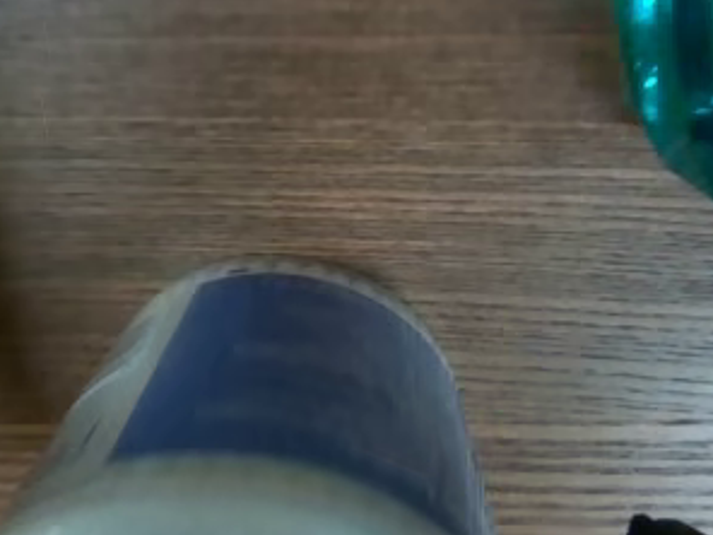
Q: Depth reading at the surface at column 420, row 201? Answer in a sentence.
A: I'd estimate 149 millimetres.
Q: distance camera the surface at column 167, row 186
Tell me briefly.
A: Roughly 148 millimetres.
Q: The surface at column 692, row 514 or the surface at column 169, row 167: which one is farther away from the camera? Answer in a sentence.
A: The surface at column 692, row 514 is more distant.
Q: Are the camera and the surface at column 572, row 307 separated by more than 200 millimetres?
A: no
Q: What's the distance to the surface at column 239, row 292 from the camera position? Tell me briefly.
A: Depth: 144 millimetres.
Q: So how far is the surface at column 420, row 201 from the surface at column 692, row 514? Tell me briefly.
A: Roughly 91 millimetres.
